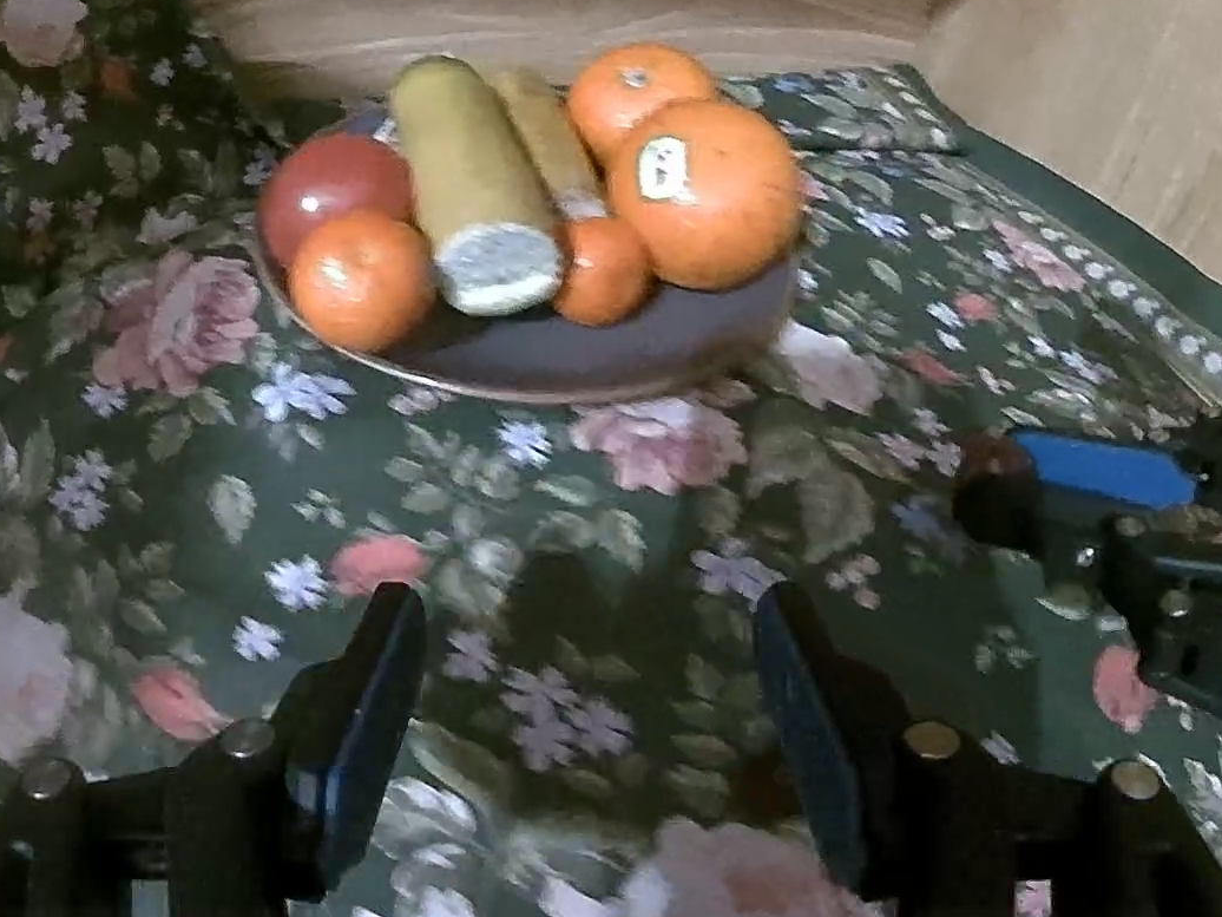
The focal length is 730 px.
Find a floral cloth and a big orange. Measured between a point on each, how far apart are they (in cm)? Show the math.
Floral cloth: at (18, 453), depth ~ 16.8 cm
Big orange: at (707, 182), depth ~ 21.2 cm
Difference across the image ~ 22.3 cm
Depth difference = 21.2 - 16.8 = 4.4 cm
Total distance = sqrt(difference across the image**2 + depth difference**2) = sqrt(22.3**2 + 4.4**2) = 22.7 cm
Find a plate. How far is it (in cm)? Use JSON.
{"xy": [681, 341], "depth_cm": 22.5}
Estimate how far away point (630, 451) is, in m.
0.21
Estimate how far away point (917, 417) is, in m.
0.23
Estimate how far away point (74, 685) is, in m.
0.13
